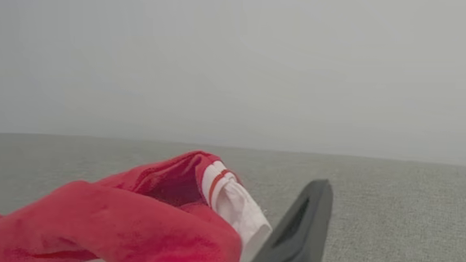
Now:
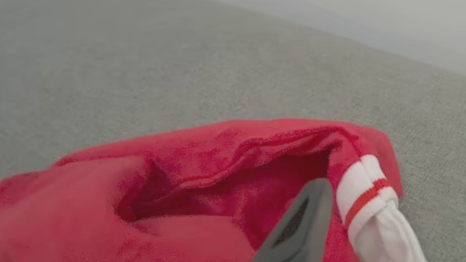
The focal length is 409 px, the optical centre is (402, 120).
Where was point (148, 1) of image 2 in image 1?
[25, 138]
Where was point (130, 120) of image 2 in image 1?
hidden
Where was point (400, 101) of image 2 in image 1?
[252, 167]
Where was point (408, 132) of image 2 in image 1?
[258, 181]
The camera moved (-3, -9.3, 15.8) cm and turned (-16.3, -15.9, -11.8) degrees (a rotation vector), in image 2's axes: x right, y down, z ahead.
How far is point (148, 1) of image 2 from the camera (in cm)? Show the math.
Match in image 1: (25, 138)
Lens distortion: too large to triangulate
Estimated depth ≈ 46.5 cm
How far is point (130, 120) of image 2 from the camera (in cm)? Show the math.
Match in image 1: hidden, so can't triangulate
Estimated depth ≈ 29.0 cm
